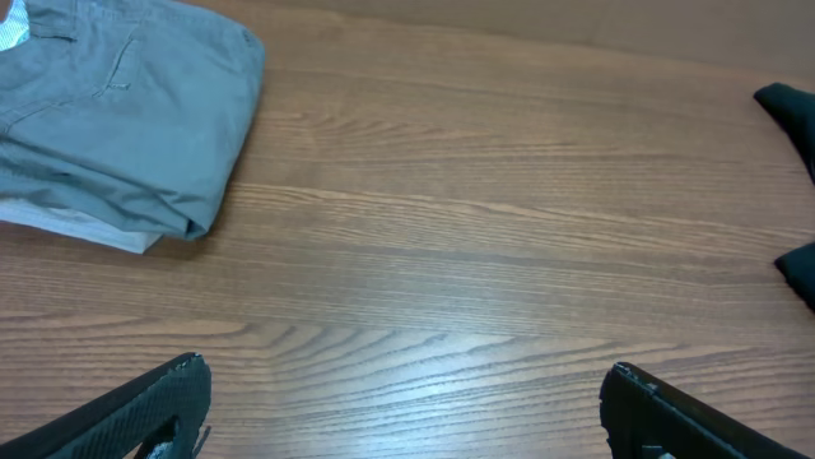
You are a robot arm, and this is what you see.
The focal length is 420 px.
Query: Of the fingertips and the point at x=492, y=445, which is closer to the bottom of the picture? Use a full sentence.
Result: The point at x=492, y=445 is closer to the bottom edge than the fingertips.
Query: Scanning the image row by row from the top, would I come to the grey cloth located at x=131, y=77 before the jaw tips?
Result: Yes.
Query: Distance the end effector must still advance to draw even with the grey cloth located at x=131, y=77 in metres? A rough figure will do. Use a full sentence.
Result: Looking down the gripper's axis, the fingertips are behind the grey cloth located at x=131, y=77 by 0.34 m.
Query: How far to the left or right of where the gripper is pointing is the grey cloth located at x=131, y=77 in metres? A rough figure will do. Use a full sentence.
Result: Compared with the fingertips, the grey cloth located at x=131, y=77 sits off to the side by 0.26 m to the left.
